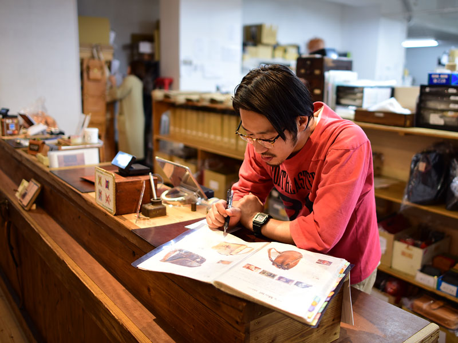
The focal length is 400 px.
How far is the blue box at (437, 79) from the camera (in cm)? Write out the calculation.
Endpoints: (427, 78), (450, 79)
Actual span ≈ 14.7 cm
Span in pixels = sqrt((450 - 427)^2 + (79 - 78)^2) = 23 px
Distance from the camera = focal length * actual span / span in pixels = 400 * 14.7 / 23 = 255.7 cm
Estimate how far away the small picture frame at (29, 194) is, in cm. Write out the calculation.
Endpoints: (34, 179), (22, 207)
Actual span ≈ 17.6 cm
Span in pixels = sqrt((34 - 22)^2 + (207 - 179)^2) = 30 px
Distance from the camera = focal length * actual span / span in pixels = 400 * 17.6 / 30 = 234.7 cm
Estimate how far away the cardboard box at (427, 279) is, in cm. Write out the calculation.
Endpoints: (415, 276), (436, 282)
Actual span ≈ 14.5 cm
Span in pixels = sqrt((436 - 415)^2 + (282 - 276)^2) = 22 px
Distance from the camera = focal length * actual span / span in pixels = 400 * 14.5 / 22 = 263.6 cm
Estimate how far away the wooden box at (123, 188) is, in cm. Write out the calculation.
Endpoints: (94, 190), (151, 190)
Actual span ≈ 21.0 cm
Span in pixels = 151 - 94 = 57 px
Distance from the camera = focal length * actual span / span in pixels = 400 * 21.0 / 57 = 147.4 cm
